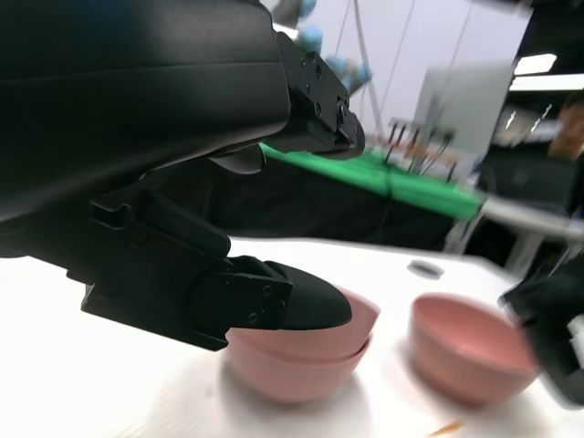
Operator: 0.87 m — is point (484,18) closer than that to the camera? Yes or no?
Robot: No
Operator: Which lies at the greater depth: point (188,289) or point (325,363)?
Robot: Point (325,363)
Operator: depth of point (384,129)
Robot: 2.13 m
